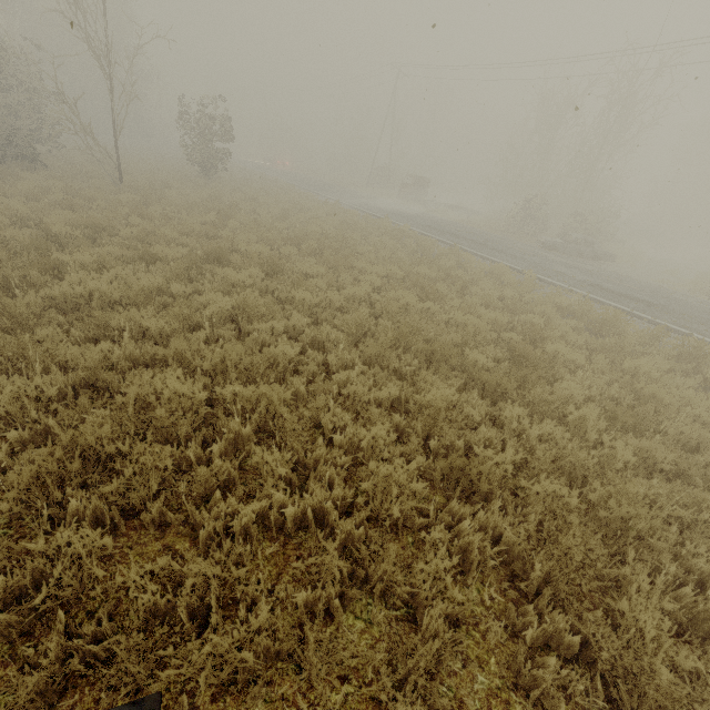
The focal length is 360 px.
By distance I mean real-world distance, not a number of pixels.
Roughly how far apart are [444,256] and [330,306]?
24.8 feet

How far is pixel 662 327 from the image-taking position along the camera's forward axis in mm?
9055

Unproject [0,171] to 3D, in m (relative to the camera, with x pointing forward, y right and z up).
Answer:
(13.53, -13.51, 7.00)

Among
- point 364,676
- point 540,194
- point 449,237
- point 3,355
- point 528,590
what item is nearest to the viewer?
point 364,676

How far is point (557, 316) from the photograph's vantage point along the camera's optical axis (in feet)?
32.7

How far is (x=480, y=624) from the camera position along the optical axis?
10.0 ft

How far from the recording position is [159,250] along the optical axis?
862cm

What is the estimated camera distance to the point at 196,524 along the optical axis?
330 centimetres

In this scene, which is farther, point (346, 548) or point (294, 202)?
point (294, 202)

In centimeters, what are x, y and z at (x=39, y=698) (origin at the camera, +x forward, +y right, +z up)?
(212, -189, -205)

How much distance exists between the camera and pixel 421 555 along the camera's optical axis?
3.32m

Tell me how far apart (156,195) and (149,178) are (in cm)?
517

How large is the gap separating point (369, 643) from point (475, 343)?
5743mm

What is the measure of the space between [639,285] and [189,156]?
1008 inches

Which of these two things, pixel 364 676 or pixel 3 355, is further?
pixel 3 355

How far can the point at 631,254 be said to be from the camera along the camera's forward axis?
26.8 metres

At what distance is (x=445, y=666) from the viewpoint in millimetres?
2738

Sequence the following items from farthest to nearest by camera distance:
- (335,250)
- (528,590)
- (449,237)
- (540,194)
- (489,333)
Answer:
(540,194) → (449,237) → (335,250) → (489,333) → (528,590)

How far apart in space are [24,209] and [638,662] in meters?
14.6

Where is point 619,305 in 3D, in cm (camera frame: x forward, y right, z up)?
(1215, 905, 169)

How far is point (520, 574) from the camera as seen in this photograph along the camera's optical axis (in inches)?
137

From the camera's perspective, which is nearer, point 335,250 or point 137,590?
point 137,590

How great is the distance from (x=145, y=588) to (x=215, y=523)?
69 cm
